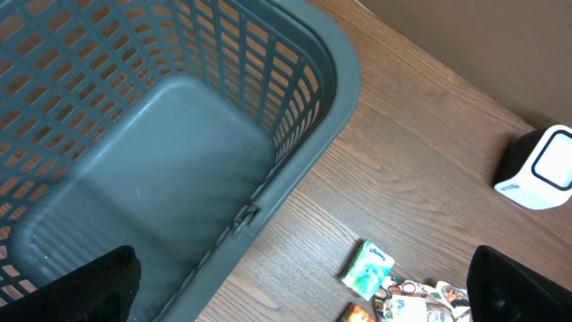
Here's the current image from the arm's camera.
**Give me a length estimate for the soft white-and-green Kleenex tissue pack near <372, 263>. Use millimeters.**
Approximately 74 millimeters.

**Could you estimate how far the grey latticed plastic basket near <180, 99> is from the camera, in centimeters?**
Somewhere near 46.6 centimeters.

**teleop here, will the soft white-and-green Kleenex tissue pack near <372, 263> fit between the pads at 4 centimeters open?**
no

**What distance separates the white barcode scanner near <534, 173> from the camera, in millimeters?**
The camera is 462 millimeters from the white barcode scanner near <534, 173>.

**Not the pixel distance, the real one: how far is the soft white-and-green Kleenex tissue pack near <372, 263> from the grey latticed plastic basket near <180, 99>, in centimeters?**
approx 39.8 centimeters

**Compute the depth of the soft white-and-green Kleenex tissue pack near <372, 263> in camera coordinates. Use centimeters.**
I'd estimate 44.8 centimeters.

